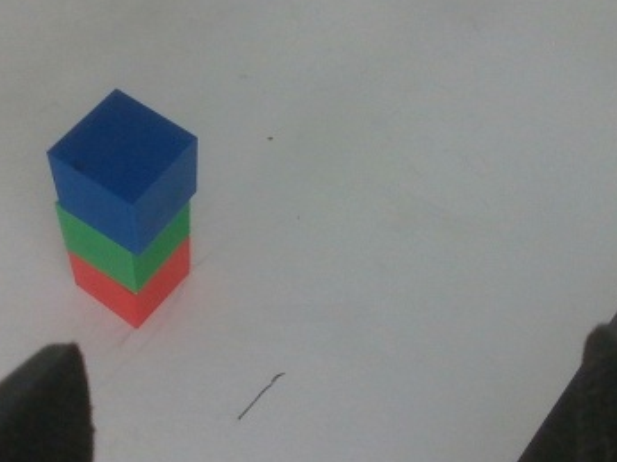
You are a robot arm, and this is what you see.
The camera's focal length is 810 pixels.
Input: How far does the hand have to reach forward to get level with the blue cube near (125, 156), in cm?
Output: 27.0
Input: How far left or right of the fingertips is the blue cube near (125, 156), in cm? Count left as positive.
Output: 9.4
